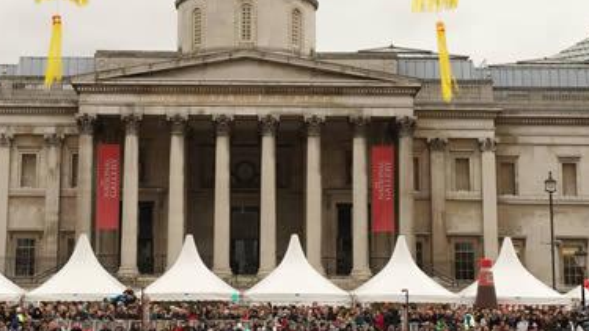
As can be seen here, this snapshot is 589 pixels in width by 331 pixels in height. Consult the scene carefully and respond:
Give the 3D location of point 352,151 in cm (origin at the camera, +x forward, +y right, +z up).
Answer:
(6076, 278, 68)

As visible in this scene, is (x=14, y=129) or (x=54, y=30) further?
(x=14, y=129)

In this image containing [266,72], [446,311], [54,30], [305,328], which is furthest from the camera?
[266,72]

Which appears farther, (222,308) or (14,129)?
(14,129)

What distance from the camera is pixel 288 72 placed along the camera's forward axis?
58594 millimetres

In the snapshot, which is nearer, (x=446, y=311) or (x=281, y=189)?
(x=446, y=311)

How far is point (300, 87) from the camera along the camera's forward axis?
58397 mm

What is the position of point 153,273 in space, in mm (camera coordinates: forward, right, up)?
(59909, -6714, -5148)

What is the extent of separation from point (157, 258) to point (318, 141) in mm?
9825

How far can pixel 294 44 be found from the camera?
63.5 meters

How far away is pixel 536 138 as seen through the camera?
65.4 m

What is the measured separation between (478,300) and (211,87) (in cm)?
2159

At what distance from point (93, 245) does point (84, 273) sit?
49.5ft

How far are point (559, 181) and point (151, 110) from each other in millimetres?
21463

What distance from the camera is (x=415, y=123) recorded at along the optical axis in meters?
60.6

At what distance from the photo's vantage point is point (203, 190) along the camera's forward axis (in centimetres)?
6275

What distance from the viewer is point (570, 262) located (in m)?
64.2

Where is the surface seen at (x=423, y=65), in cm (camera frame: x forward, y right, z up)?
(7147, 726, 568)

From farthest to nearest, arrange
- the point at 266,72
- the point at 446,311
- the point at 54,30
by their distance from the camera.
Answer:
the point at 266,72
the point at 446,311
the point at 54,30

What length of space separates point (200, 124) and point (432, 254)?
42.5 feet

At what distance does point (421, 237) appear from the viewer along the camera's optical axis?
2478 inches

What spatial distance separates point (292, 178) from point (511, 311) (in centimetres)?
2173

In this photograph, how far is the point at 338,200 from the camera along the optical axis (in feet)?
204
